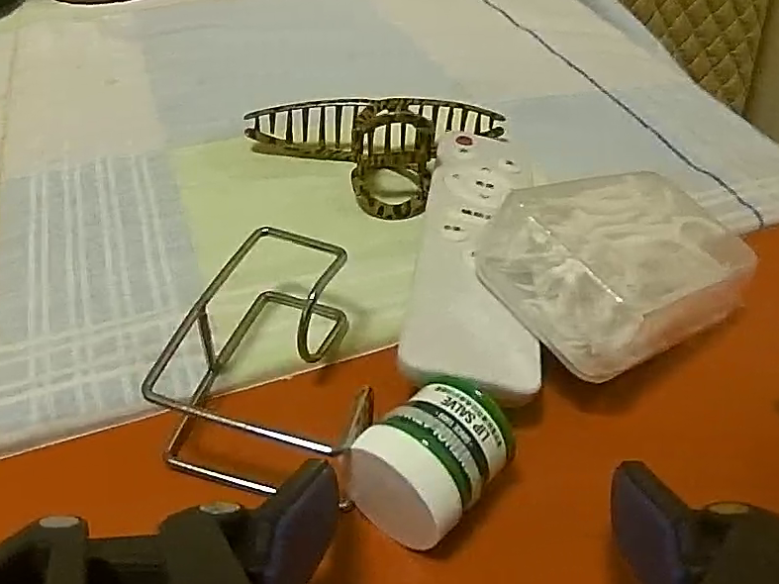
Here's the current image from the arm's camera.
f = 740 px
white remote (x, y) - <469, 270>
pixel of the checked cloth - <4, 260>
